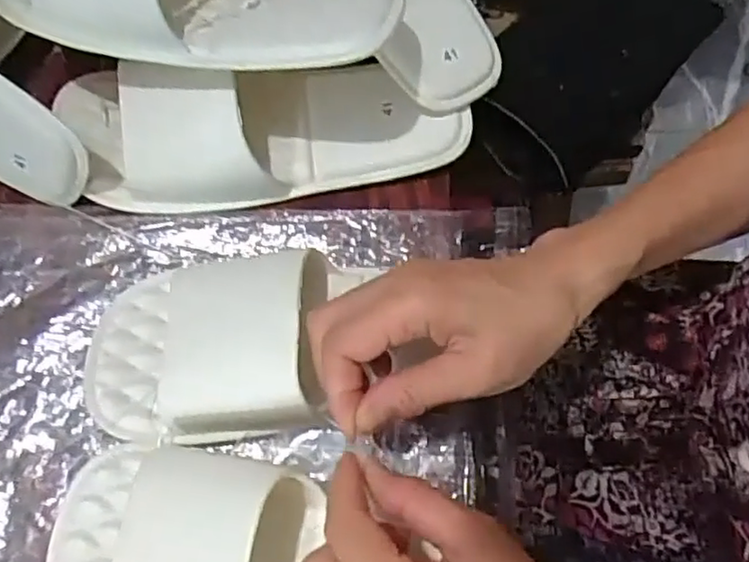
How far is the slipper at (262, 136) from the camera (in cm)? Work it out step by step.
Edges: (59, 119), (473, 124)
True size parallel to the image plane ~ 24.4 cm
Size in the image = sqrt((473 - 59)**2 + (124 - 119)**2) = 414 px
Focal length ~ 660 px
Distance = focal length * true size / size in the image = 660 * 24.4 / 414 = 38.9 cm
